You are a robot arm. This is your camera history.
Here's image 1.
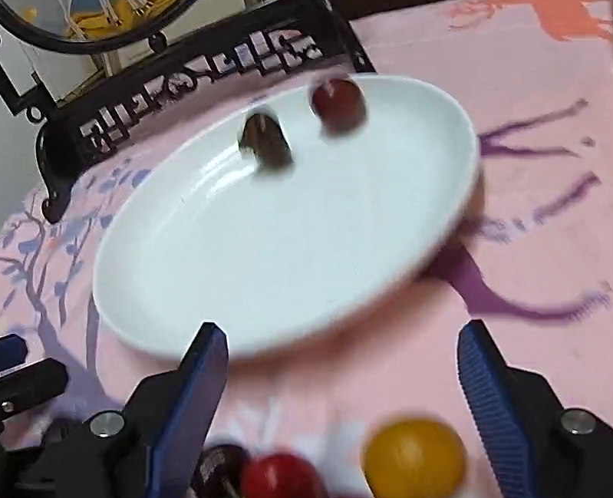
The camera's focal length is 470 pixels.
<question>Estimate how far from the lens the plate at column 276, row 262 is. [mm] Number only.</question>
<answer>276</answer>
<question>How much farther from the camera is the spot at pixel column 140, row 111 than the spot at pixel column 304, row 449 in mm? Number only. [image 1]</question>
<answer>304</answer>
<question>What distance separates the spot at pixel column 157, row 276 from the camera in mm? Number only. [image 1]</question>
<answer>309</answer>
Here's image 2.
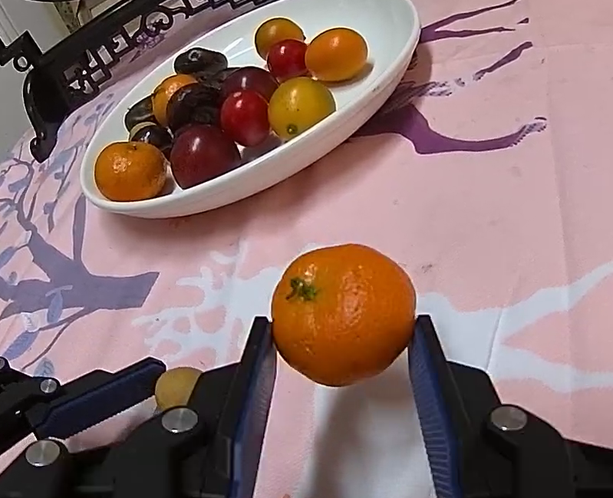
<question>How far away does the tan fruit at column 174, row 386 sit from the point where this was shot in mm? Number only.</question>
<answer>160</answer>
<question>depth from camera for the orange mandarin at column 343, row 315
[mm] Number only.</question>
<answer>110</answer>
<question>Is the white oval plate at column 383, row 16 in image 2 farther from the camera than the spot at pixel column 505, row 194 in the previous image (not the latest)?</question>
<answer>yes</answer>
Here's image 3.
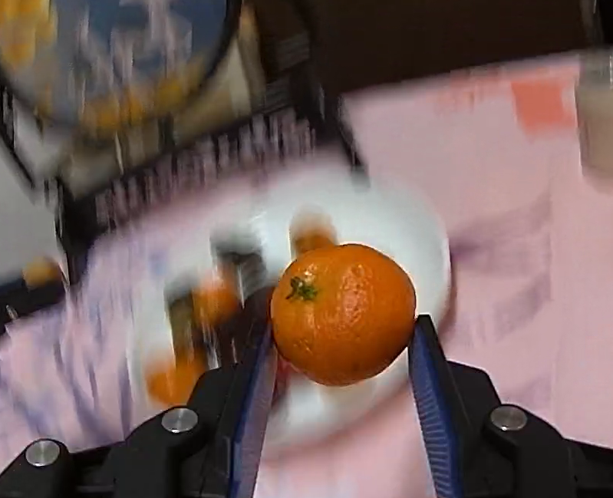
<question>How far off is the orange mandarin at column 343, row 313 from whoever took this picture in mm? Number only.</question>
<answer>110</answer>
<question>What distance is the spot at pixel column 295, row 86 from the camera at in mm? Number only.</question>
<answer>494</answer>
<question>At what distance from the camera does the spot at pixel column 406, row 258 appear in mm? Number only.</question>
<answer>350</answer>
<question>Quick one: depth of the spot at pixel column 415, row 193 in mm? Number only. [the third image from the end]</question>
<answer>269</answer>
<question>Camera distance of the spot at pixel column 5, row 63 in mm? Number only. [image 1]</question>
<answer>1147</answer>
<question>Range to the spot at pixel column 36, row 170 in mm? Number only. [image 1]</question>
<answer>1296</answer>
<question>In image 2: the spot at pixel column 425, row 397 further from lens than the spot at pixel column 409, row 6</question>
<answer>no</answer>
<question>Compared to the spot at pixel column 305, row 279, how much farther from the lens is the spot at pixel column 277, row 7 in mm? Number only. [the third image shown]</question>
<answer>1007</answer>
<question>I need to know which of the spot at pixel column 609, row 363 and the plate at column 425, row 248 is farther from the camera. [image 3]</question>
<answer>plate at column 425, row 248</answer>
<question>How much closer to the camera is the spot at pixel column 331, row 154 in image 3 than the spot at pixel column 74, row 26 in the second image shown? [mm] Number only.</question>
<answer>832</answer>
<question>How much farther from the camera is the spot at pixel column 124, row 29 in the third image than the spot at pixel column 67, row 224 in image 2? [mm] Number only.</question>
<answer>100</answer>
